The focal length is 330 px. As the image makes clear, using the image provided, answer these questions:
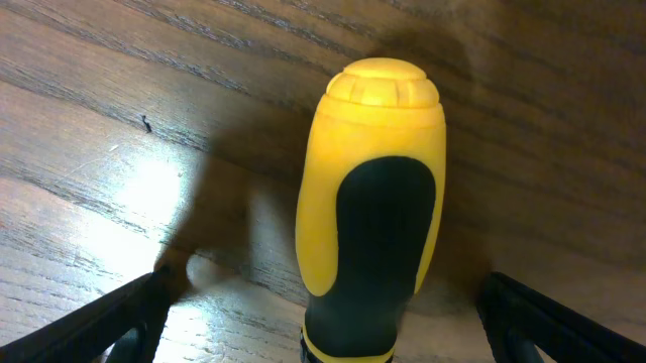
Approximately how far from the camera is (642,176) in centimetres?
8.5

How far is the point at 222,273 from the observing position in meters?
0.10

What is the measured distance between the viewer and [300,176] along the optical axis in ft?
0.29

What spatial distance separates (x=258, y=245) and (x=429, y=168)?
5.4 centimetres

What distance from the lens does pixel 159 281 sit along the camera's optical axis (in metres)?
0.09

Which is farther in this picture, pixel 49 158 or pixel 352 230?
pixel 49 158

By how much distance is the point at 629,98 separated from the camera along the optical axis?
79mm

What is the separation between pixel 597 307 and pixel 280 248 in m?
0.10

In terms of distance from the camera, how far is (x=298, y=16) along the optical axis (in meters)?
0.08

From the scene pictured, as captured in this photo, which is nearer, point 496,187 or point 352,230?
point 352,230

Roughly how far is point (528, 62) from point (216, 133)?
0.257 ft

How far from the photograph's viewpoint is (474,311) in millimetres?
98

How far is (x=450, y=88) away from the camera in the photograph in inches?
3.13

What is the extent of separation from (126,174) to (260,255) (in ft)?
0.14

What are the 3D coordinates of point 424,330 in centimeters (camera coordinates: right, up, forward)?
(3.2, -4.6, 10.0)

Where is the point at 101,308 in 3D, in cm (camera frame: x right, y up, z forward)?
(-4.8, -2.8, 7.1)

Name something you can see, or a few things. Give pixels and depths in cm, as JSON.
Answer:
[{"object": "screwdriver", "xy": [368, 192], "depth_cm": 6.0}]
